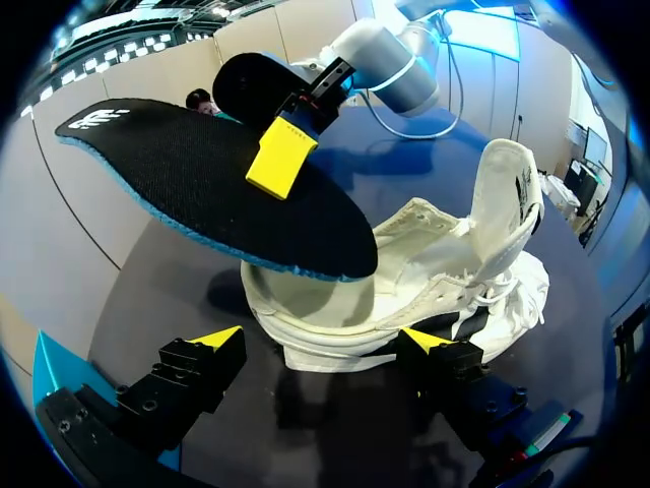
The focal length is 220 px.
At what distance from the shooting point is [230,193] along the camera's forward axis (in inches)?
2.96

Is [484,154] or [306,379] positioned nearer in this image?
[484,154]

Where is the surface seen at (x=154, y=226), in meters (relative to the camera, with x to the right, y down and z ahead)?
(-0.416, -0.057, 0.411)

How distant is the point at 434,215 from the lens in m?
0.122

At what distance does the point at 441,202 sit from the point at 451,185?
0.210 ft

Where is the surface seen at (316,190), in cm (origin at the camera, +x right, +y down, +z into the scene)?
(-0.4, -3.3, 11.8)

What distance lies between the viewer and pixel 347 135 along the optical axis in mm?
526

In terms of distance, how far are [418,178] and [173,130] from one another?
1.221ft

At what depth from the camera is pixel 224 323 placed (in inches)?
8.66

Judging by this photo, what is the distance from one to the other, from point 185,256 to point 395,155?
45.8 centimetres

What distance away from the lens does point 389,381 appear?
0.157 metres

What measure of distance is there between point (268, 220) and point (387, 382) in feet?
0.550

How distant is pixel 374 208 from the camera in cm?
30.6

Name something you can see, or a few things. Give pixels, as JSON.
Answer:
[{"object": "shoe", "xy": [428, 275]}]

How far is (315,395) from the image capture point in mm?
159

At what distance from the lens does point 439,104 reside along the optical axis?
1.482 m

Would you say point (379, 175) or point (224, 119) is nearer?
point (224, 119)

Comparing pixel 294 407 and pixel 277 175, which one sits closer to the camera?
pixel 277 175
